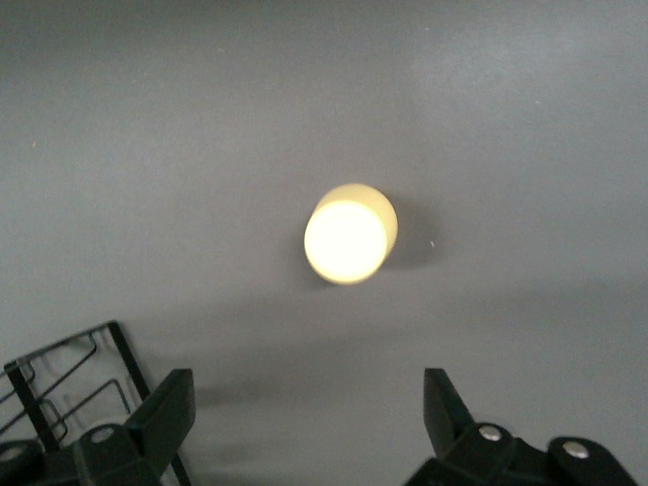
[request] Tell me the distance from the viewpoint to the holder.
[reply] 41.1 centimetres or so.
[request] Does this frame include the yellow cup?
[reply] Yes.
